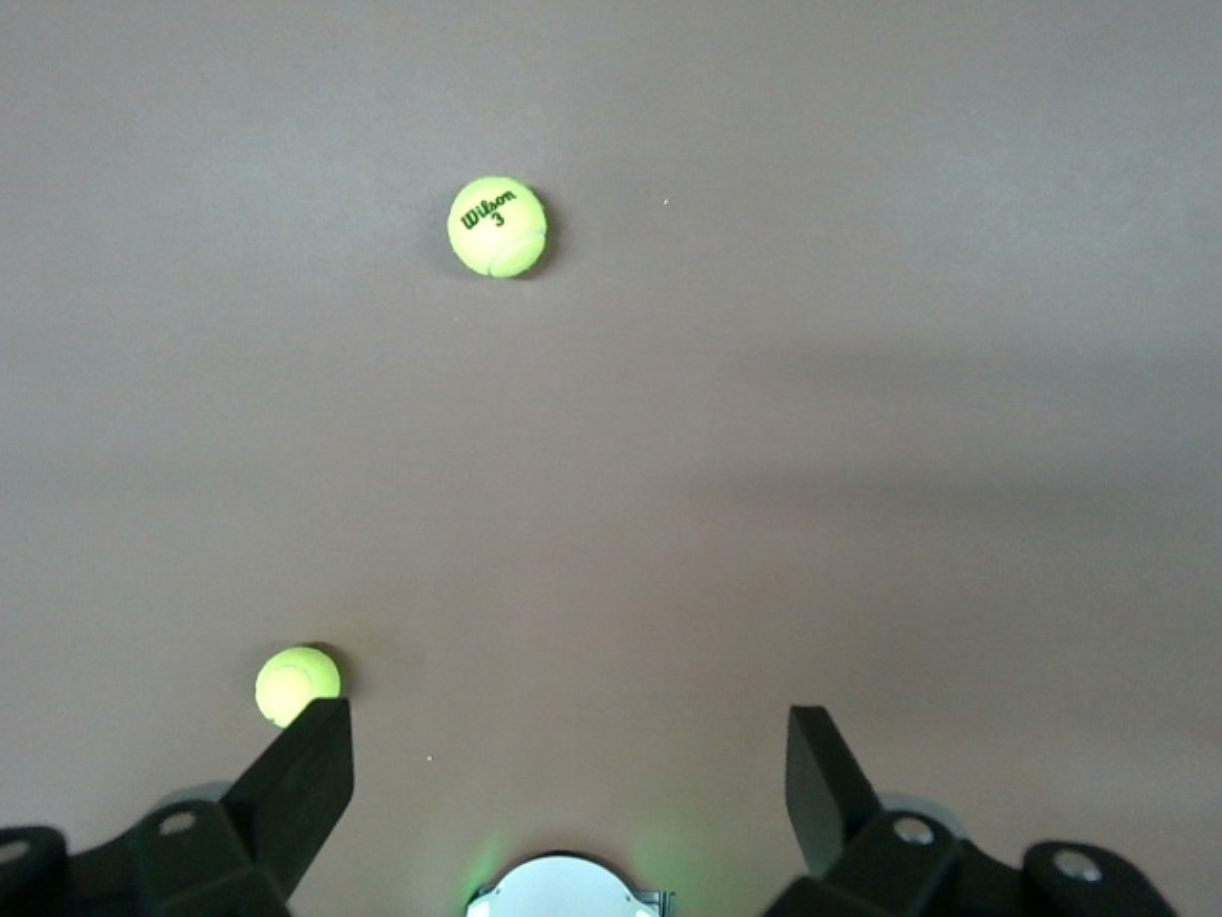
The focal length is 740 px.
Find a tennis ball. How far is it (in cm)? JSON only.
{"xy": [499, 224], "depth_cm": 49.8}
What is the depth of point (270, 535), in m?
0.625
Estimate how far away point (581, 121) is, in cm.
53.4
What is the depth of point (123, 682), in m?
0.667
